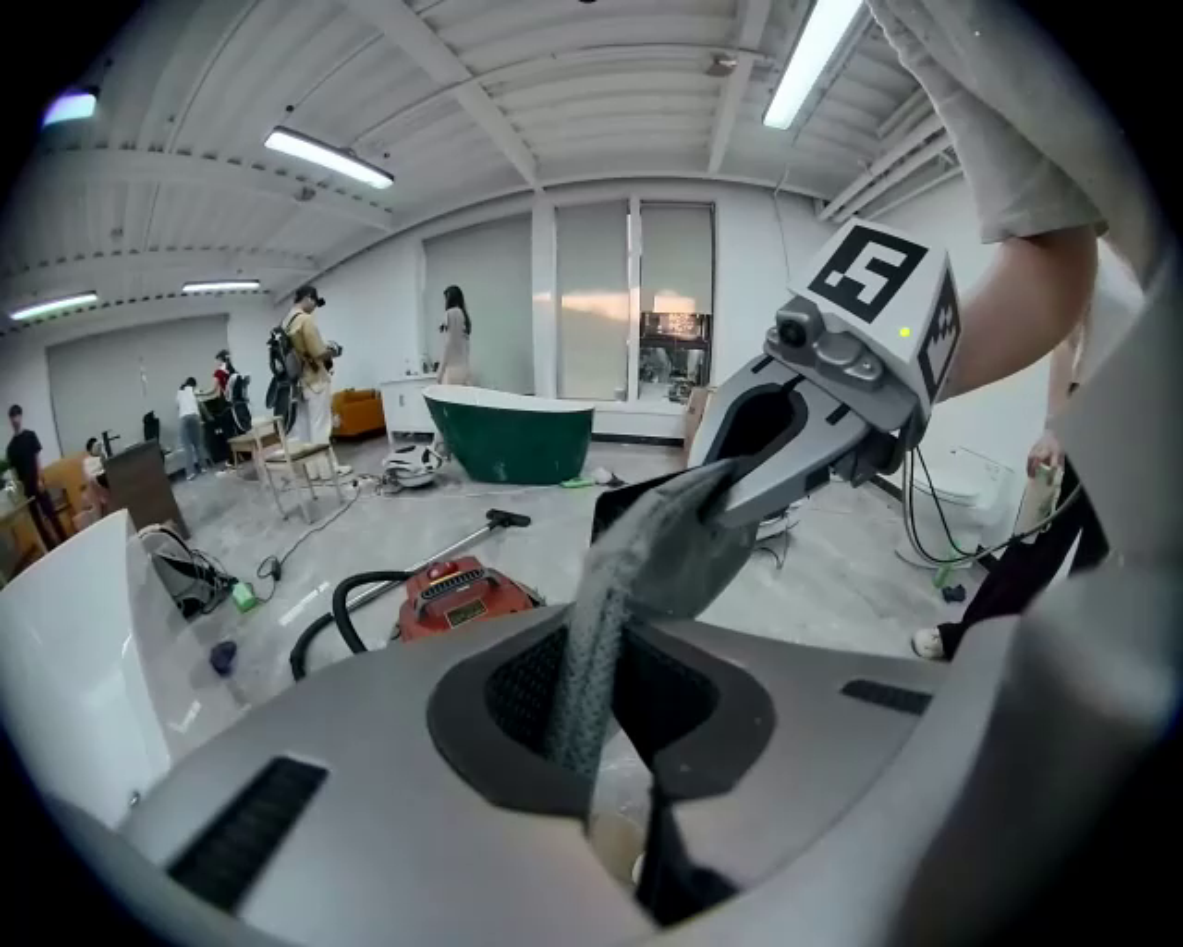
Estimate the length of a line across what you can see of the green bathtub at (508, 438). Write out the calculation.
Real span ≈ 106.1 cm
Endpoints: (437, 428), (587, 450)
Span in pixels = √((587 - 437)² + (450 - 428)²) = 152 px
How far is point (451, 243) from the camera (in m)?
2.673
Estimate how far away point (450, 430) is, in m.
1.768
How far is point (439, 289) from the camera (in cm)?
290.0
